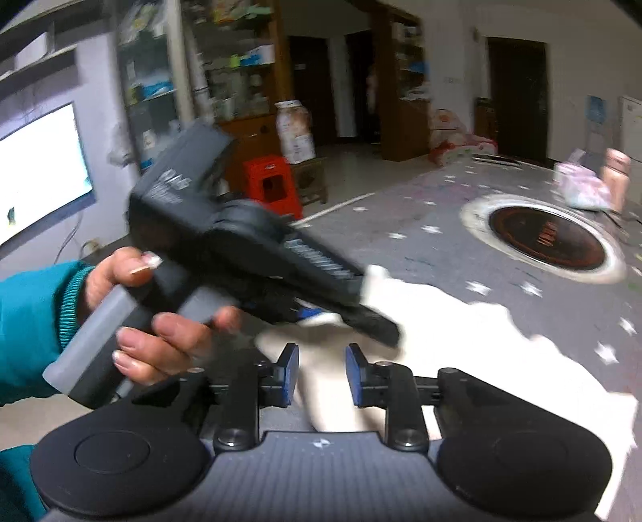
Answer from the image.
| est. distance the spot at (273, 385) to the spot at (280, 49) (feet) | 8.6 |
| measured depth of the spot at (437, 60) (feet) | 10.0 |
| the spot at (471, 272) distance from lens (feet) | 1.0 |
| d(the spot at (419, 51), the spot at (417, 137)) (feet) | 4.2 |
